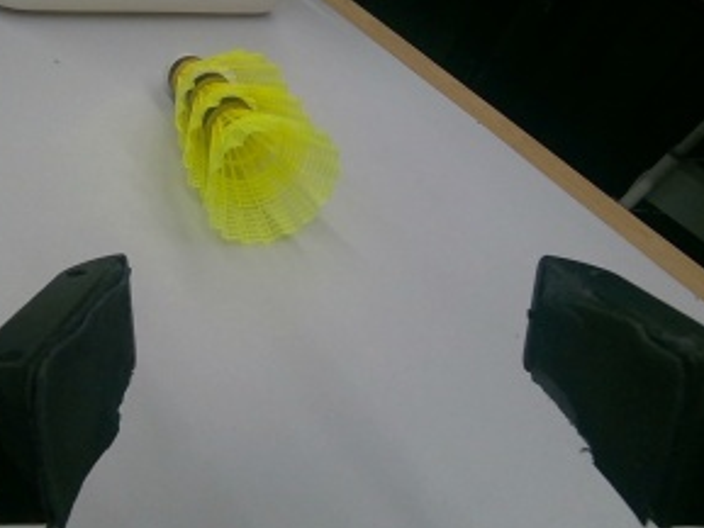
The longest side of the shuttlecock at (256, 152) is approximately 10.0 cm.
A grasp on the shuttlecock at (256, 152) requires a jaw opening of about 6.2 cm.
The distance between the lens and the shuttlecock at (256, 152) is 27.1 cm.
